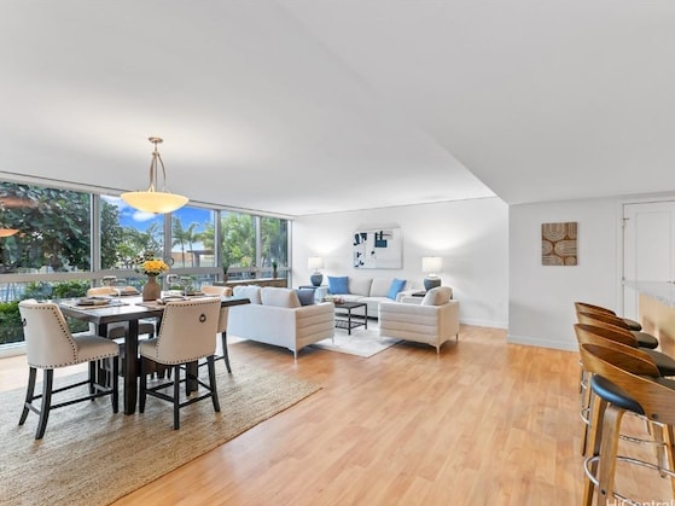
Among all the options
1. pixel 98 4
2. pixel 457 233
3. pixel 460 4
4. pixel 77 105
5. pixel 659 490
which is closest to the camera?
pixel 460 4

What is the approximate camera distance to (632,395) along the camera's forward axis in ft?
4.34

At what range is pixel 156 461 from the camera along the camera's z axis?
2.12m

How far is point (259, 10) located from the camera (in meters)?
1.51

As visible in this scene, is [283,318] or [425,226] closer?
[283,318]

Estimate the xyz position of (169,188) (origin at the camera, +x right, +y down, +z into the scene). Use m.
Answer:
(-2.58, -0.98, 5.23)

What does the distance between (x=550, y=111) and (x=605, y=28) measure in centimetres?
77

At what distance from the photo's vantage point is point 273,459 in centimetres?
221

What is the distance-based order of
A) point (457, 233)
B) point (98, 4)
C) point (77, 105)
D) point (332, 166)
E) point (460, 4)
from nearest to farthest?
point (460, 4), point (98, 4), point (77, 105), point (332, 166), point (457, 233)

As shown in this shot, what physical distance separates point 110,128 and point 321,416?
2935mm

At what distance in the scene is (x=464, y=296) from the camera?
22.1 ft

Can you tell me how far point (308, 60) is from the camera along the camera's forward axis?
192cm

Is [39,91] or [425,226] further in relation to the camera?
[425,226]

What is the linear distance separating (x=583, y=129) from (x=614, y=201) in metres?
3.12

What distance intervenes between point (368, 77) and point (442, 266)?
5660 millimetres

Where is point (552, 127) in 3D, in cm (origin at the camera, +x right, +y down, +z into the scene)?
(137, -80, 232)

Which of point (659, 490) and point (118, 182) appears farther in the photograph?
point (118, 182)

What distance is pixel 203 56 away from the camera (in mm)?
1855

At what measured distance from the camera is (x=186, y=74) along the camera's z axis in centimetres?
203

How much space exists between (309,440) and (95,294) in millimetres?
2911

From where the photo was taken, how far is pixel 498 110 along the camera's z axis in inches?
80.7

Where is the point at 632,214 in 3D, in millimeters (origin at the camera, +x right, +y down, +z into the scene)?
(3735, -489, 4674)

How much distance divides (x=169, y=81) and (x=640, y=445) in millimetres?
3992
